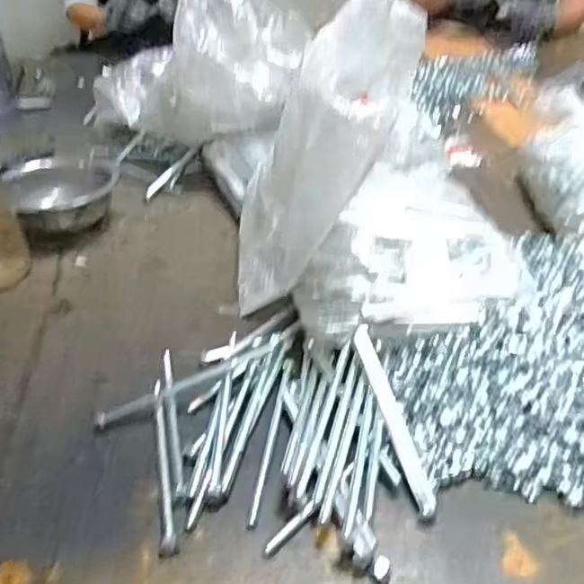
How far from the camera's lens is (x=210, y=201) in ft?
3.15

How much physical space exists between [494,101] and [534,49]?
1.152ft

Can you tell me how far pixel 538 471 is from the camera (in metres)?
0.56

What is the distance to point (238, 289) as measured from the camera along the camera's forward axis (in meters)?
0.77

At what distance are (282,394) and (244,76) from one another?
1.645ft

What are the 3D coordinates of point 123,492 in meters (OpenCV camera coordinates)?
(-0.154, 0.183, 0.569)

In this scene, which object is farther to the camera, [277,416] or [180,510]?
[277,416]

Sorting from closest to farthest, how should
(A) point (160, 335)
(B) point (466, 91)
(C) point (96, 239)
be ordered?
(A) point (160, 335)
(C) point (96, 239)
(B) point (466, 91)

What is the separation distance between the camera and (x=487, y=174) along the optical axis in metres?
1.04

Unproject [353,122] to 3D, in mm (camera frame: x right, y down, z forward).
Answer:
(54, -149, 549)

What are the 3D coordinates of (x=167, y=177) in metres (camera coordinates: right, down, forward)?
(-0.198, -0.182, 0.992)

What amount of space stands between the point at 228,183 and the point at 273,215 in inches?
9.24

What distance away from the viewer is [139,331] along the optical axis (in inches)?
28.85

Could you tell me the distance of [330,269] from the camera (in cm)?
68.1

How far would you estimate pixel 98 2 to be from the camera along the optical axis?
1625 mm

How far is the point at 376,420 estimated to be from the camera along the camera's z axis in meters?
0.59

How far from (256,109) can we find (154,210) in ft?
0.72

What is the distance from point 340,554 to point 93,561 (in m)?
0.20

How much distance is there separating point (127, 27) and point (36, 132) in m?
0.44

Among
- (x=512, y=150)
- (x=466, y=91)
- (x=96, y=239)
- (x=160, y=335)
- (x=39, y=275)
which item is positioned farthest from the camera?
(x=466, y=91)

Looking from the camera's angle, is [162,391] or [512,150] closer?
[162,391]

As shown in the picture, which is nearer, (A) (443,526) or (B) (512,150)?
(A) (443,526)

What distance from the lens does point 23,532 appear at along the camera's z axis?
55.1 cm
